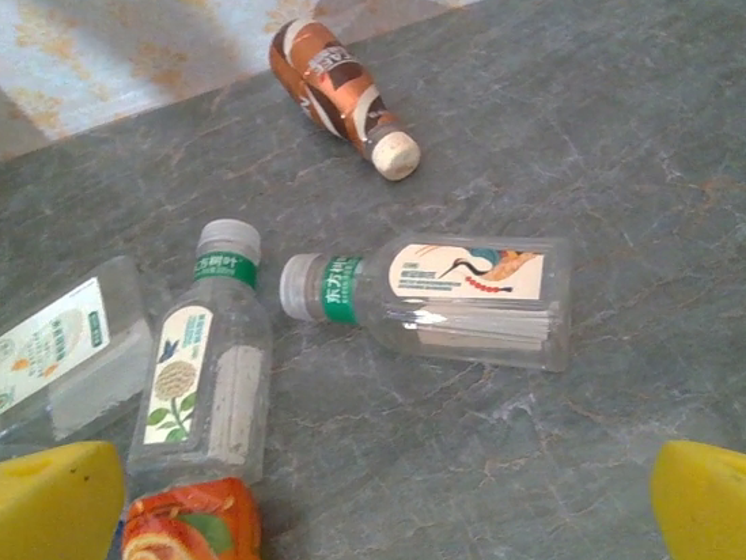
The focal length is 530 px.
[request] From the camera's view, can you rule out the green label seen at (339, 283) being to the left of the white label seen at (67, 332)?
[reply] Yes
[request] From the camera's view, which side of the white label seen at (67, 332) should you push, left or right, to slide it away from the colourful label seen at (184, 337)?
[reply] Right
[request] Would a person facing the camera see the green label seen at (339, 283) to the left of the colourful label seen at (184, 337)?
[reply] Yes
